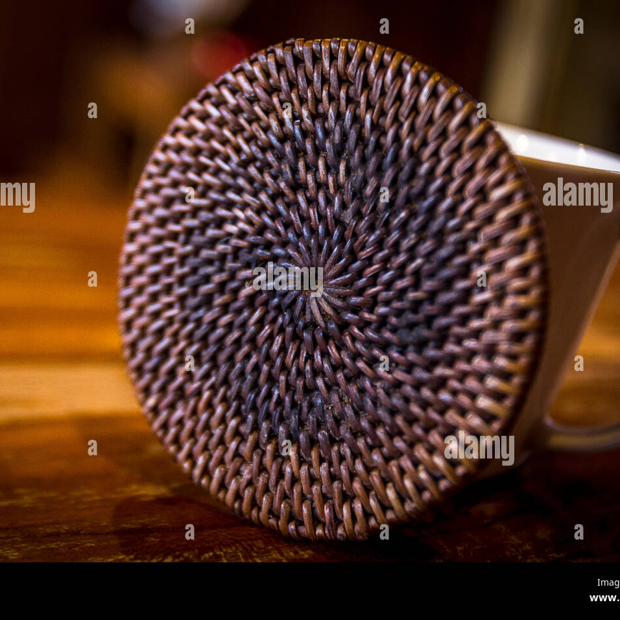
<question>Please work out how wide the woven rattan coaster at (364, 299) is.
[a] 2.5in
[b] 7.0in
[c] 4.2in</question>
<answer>c</answer>
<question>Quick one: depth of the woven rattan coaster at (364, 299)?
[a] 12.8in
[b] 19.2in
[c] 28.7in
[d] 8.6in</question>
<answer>d</answer>
